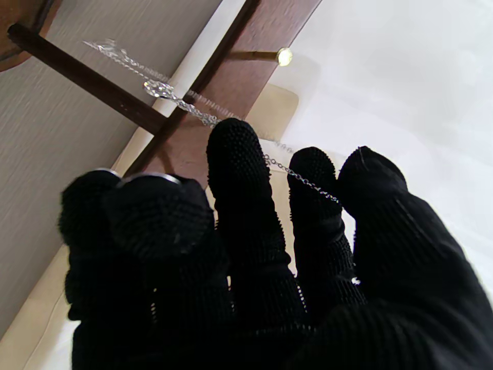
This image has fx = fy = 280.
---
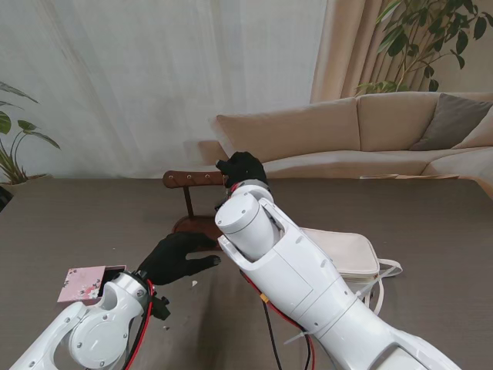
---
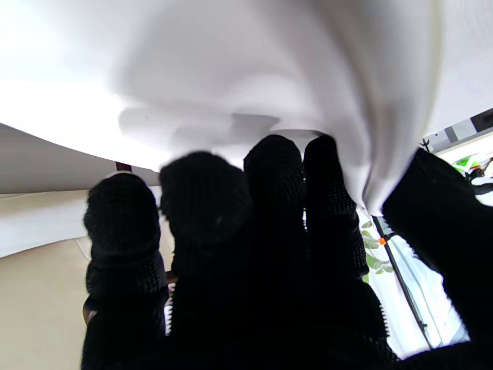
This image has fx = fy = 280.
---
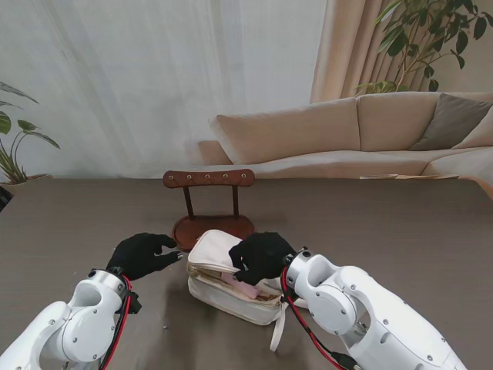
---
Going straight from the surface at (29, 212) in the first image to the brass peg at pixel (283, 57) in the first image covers 13 inches.
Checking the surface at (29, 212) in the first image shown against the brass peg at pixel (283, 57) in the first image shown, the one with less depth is the brass peg at pixel (283, 57) in the first image shown.
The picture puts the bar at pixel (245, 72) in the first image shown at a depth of 7 inches.
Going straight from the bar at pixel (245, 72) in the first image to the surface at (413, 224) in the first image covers 5 inches.
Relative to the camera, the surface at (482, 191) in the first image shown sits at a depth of 12 inches.
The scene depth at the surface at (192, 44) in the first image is 16 inches.
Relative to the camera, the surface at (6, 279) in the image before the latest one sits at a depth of 14 inches.
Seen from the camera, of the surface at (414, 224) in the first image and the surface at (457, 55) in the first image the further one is the surface at (457, 55) in the first image.
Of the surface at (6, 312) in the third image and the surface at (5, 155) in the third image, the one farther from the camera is the surface at (6, 312) in the third image.
